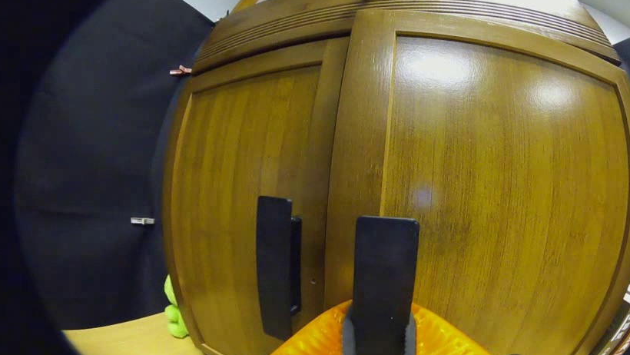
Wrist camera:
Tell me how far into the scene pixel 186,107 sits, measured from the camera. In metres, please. It's about 0.304 m away.
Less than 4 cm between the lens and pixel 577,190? no
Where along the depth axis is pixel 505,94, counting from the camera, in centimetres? Its depth is about 12.6 cm.
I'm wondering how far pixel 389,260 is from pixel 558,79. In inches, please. Estimated: 8.0 in.
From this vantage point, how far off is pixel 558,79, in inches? I'd estimate 4.2 in.
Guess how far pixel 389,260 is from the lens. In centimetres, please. I'd say 11.1 cm.
